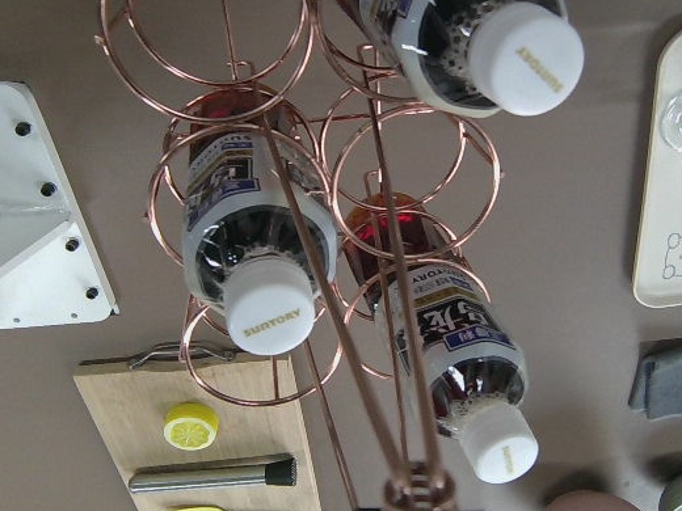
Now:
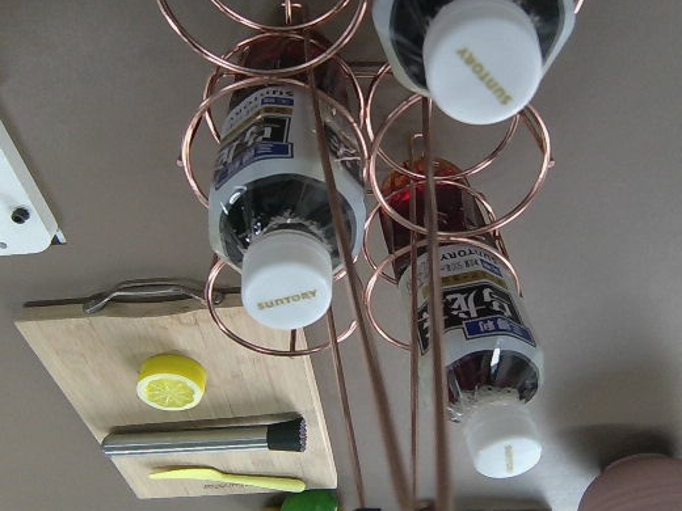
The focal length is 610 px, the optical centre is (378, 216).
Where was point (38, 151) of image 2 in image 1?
[109, 247]
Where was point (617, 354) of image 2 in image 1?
[542, 400]
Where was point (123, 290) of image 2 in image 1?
[159, 350]
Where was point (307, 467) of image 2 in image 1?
[297, 505]
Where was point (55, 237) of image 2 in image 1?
[112, 310]
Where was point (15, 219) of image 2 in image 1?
[88, 296]
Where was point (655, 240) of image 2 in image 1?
[556, 308]
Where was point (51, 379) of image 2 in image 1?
[93, 426]
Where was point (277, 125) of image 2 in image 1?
moved
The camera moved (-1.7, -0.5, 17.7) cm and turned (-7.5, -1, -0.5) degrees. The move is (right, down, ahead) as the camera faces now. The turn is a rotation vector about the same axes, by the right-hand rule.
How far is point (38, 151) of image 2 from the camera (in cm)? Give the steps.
Match in image 1: (109, 247)
Lens distortion: small
Without the rotation = (109, 247) rotated by (7.5, 1, 0.5) degrees = (121, 165)
Parallax in x = 121 - 38 = 83 px
Pixels from centre = 121 - 378 = -257 px
Depth = (focal length * move right - pixels from centre * move ahead) / parallax = (610 * (-1.7) - (-257) * 17.7) / 83 = (-1037 - (-4548.9)) / 83 = 3511.9 / 83 = 42.3 cm
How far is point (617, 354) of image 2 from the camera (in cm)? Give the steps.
Match in image 1: (542, 400)
Lens distortion: small
Without the rotation = (542, 400) rotated by (7.5, 1, 0.5) degrees = (547, 318)
Parallax in x = 547 - 617 = -70 px
Pixels from centre = 547 - 378 = 169 px
Depth = (focal length * move right - pixels from centre * move ahead) / parallax = (610 * (-1.7) - 169 * 17.7) / (-70) = (-1037 - 2991.3) / (-70) = -4028.3 / (-70) = 57.5 cm
